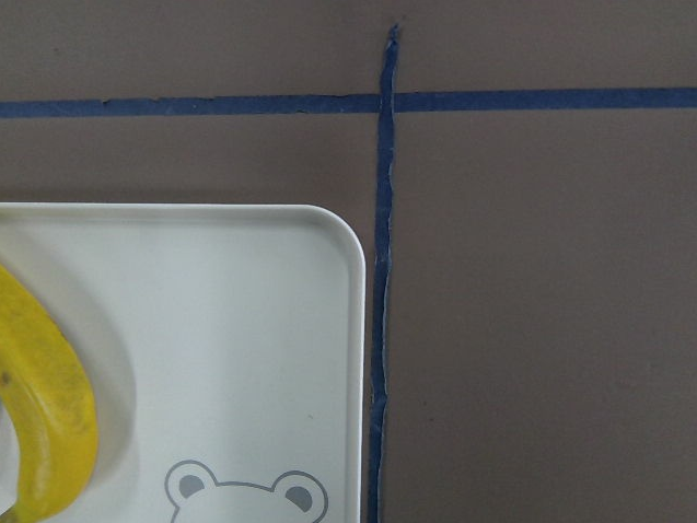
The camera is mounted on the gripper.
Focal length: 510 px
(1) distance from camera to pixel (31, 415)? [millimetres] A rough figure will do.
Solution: Approx. 286 mm
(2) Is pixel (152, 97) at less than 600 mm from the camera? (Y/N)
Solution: Y
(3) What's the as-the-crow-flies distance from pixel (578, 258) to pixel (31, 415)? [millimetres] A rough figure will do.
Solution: Approx. 313 mm
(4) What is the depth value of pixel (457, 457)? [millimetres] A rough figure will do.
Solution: Approx. 288 mm
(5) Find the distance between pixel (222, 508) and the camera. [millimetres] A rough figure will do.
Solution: Approx. 311 mm
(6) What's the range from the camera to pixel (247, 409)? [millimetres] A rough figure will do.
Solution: Approx. 302 mm
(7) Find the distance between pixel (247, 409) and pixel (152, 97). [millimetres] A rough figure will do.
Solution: Approx. 191 mm
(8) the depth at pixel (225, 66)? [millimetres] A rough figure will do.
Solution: Approx. 286 mm
